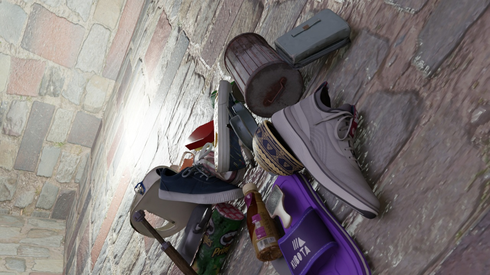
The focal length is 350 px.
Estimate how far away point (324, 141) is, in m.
0.539
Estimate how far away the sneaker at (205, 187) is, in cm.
85.9
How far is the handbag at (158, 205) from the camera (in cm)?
99.7
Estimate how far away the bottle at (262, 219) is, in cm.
71.1
